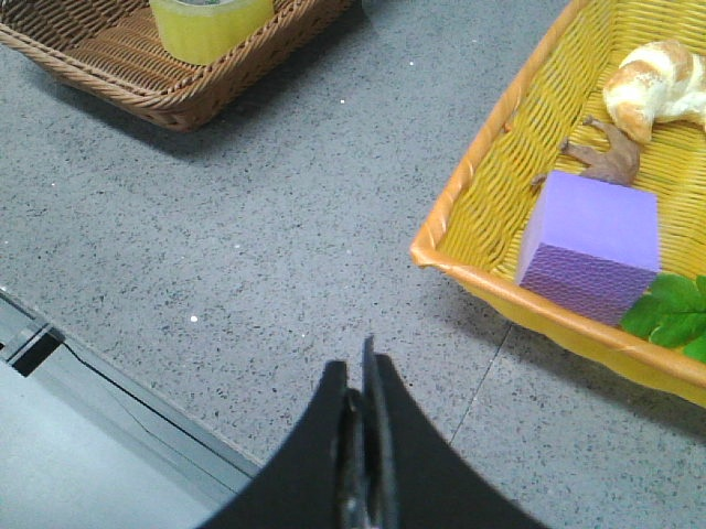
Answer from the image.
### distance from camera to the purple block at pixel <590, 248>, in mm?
The depth of the purple block at pixel <590, 248> is 285 mm.

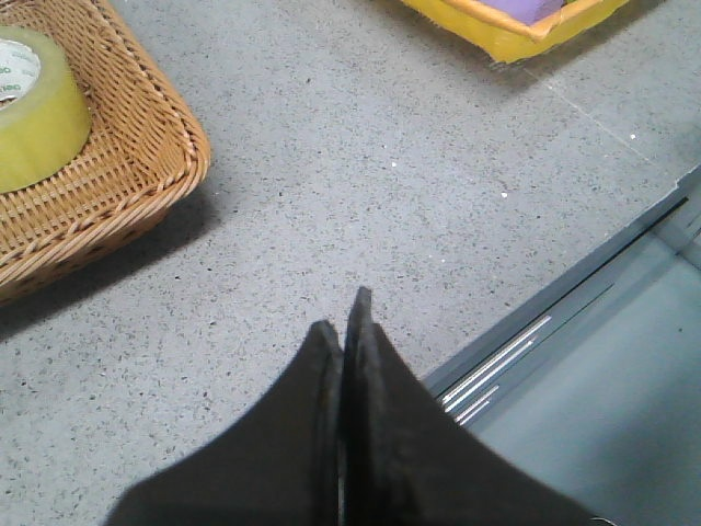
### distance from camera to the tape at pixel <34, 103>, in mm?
The depth of the tape at pixel <34, 103> is 327 mm.

